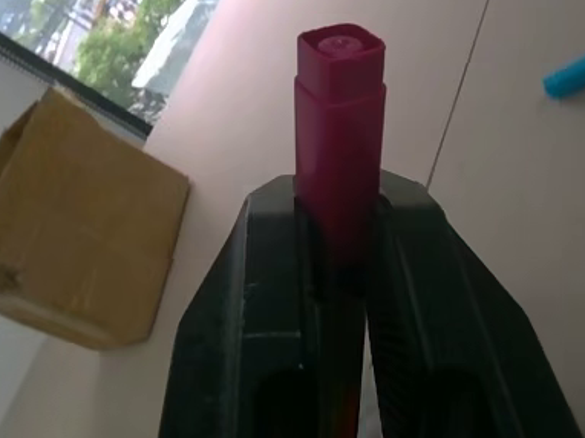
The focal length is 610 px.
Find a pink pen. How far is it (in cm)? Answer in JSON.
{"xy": [340, 75], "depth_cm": 7.2}
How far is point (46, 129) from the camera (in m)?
0.415
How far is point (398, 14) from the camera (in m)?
0.380
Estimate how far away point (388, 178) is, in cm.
8.4
